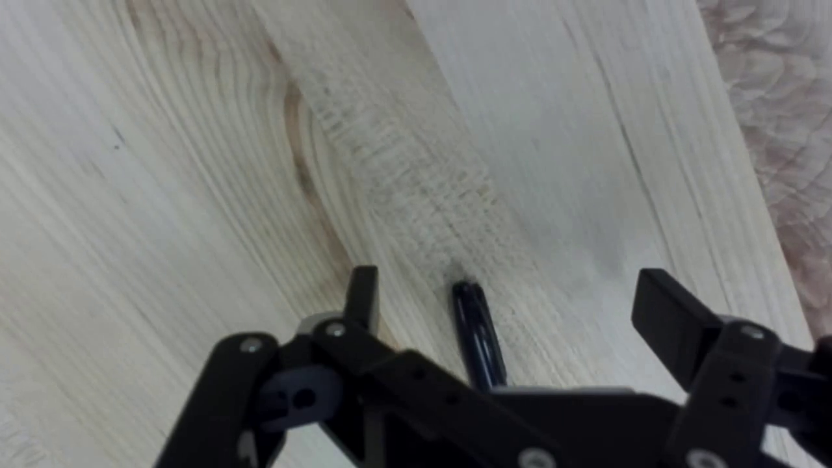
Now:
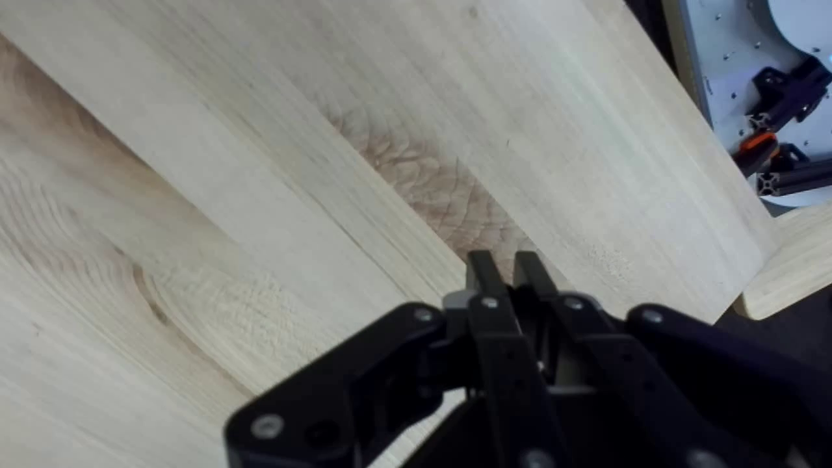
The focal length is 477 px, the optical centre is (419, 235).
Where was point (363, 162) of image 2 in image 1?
[699, 29]
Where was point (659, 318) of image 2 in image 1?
on the gripper
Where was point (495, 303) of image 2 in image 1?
on the gripper
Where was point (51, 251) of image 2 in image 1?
[173, 18]
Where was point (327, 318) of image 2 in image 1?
[546, 270]
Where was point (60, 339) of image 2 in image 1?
[148, 168]
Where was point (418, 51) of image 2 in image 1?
out of view
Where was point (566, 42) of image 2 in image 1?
out of view
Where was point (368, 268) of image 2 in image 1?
[636, 211]
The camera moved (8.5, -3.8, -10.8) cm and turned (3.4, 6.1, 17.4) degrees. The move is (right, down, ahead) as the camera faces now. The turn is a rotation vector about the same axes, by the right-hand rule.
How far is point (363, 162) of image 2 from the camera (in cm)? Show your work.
In image 1: (699, 29)
Lens distortion: small
With the camera's turn undone = (699, 29) rotated by (-3.4, -6.1, -17.4) degrees = (566, 9)
Disparity in x = 566 - 363 = 203 px
Pixels from centre = 566 - 419 = 147 px
Depth = (focal length * move right - pixels from centre * move ahead) / disparity = (477 * 8.5 - 147 * (-10.8)) / 203 = (4054.5 - (-1587.6)) / 203 = 5642.1 / 203 = 27.8 cm
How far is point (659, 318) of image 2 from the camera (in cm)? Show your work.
In image 1: it moves with the camera, so can't triangulate
Depth by eye ≈ 11.9 cm
